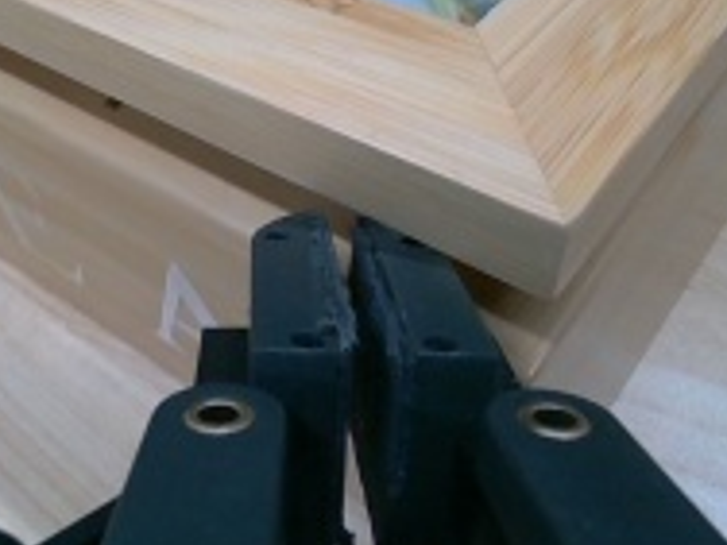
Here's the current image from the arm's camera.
Between the surface at (307, 83) and the surface at (1, 25), the nearer to the camera turns out to be the surface at (307, 83).
The camera depth at the surface at (145, 156) is 117 mm.
The depth of the surface at (1, 481) minus the depth of the surface at (713, 52) comes out to 81 mm.
As for the surface at (98, 307) and the surface at (214, 125), the farther away is the surface at (98, 307).
The real-world distance between the surface at (98, 307) and the surface at (713, 52) is approximately 138 mm.
